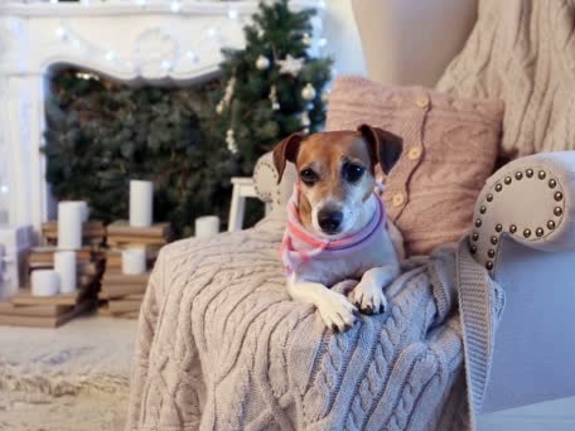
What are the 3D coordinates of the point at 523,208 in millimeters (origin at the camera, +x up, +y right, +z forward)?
(10, 354, 995)

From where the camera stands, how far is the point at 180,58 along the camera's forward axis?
258 centimetres

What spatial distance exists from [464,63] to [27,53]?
68.3 inches

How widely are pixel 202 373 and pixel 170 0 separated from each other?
1.80 metres

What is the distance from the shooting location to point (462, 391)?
3.35 feet

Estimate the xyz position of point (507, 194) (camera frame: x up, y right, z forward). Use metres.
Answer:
(0.03, 0.34, 1.03)

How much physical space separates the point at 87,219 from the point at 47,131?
0.39m

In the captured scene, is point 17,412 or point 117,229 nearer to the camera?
point 17,412

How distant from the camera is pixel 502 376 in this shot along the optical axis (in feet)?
3.60

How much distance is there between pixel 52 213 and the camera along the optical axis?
2.73 metres

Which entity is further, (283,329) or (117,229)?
(117,229)

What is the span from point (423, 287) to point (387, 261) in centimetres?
10

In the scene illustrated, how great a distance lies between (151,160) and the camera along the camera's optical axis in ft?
8.82

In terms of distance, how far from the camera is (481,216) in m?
1.07

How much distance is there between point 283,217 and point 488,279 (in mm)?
647

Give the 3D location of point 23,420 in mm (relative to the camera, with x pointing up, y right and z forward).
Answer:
(-530, -683, 1684)

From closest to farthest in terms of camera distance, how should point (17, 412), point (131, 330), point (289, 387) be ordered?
1. point (289, 387)
2. point (17, 412)
3. point (131, 330)

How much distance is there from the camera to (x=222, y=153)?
2537mm

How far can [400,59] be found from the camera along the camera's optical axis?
1.87 metres

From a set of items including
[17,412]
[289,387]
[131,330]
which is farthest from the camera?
[131,330]

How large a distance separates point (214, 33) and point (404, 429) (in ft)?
6.43

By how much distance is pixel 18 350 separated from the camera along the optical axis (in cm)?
209

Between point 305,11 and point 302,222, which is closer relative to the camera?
point 302,222
